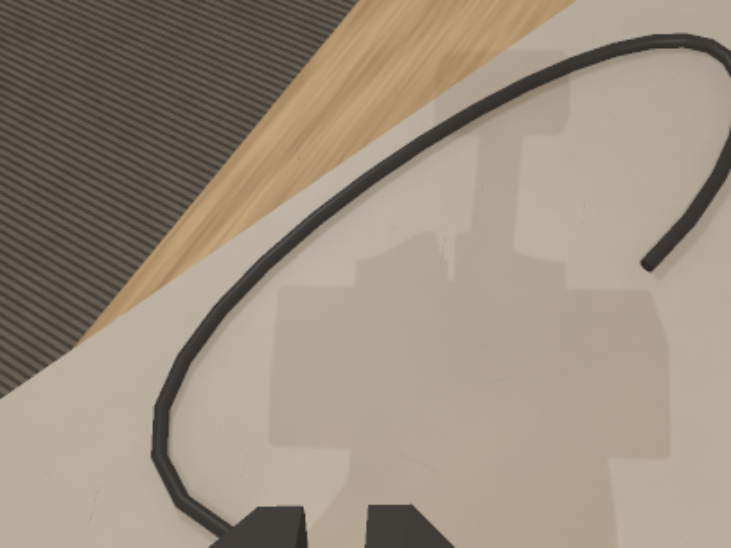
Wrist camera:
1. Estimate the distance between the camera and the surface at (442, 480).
Approximately 13.2 inches
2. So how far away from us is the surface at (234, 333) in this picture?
Approximately 15.1 inches
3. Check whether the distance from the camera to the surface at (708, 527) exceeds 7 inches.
Yes
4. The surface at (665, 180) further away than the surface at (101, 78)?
No
